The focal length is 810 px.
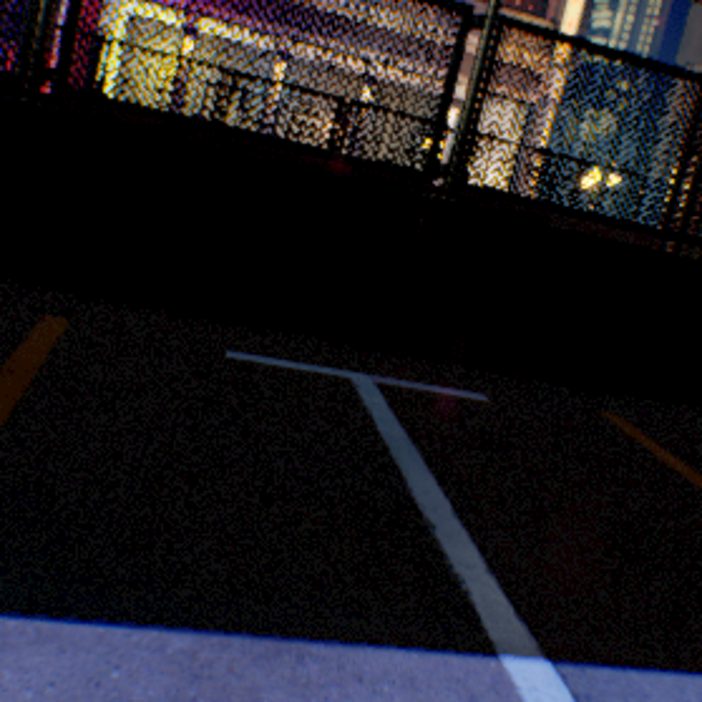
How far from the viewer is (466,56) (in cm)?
2517

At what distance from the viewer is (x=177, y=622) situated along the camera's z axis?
193 centimetres

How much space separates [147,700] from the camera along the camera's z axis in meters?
1.68

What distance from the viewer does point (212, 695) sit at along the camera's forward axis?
1731 mm

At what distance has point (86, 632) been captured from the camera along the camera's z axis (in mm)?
1829

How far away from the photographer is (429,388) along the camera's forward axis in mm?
4271

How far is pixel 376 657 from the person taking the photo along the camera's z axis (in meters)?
1.96

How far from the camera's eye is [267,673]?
183 centimetres
